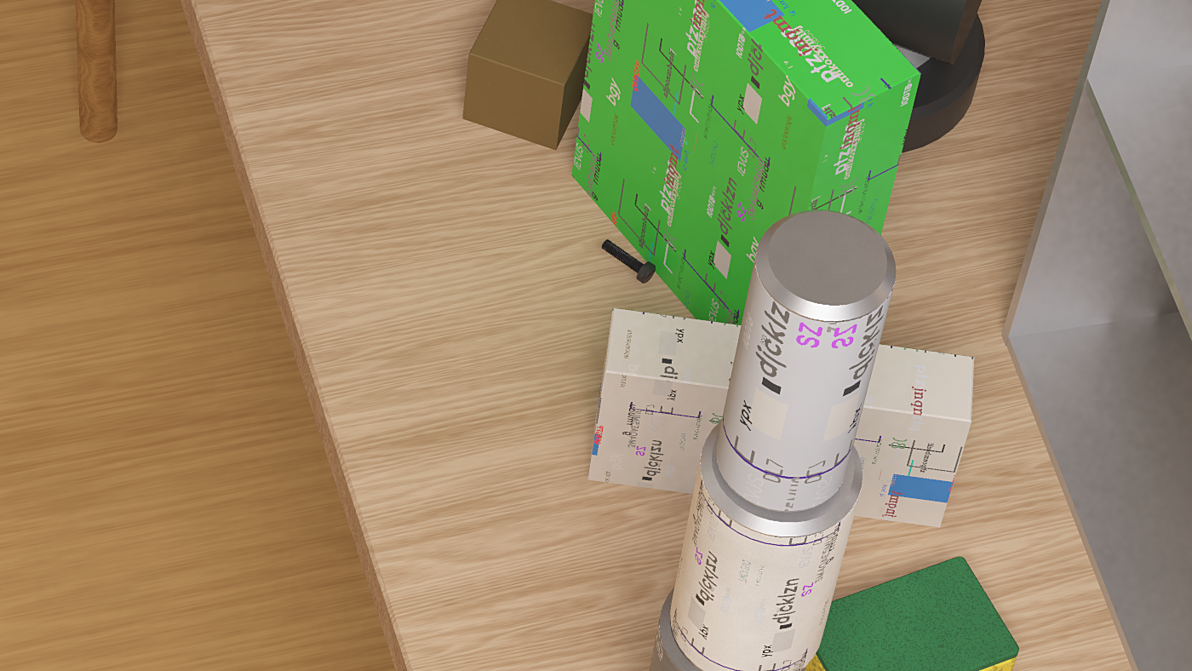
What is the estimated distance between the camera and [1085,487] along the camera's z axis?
5.896 feet

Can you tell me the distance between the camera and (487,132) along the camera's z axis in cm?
191.0

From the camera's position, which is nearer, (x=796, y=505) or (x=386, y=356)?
(x=796, y=505)

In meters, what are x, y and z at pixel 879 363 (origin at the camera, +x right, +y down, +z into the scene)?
(0.136, 0.013, 1.726)

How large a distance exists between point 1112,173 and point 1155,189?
105 mm

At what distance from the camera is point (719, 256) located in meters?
1.794

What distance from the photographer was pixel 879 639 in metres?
1.707

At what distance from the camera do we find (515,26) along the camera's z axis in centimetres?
188.6

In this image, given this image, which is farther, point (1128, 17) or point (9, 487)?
point (9, 487)

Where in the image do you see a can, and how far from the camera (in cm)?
[757,574], 146.0 cm

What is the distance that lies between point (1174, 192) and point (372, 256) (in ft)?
1.412

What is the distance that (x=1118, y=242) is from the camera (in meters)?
1.805

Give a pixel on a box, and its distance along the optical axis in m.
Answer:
(736, 129), 1.723 m

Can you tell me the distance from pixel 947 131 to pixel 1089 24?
4.88 inches

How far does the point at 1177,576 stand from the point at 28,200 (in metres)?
1.151

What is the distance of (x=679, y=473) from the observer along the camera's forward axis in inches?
69.60

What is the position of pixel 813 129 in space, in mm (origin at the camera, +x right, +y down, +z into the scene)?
(100, -95, 1661)

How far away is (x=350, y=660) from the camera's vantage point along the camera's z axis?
8.013ft

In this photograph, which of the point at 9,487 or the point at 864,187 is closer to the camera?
the point at 864,187
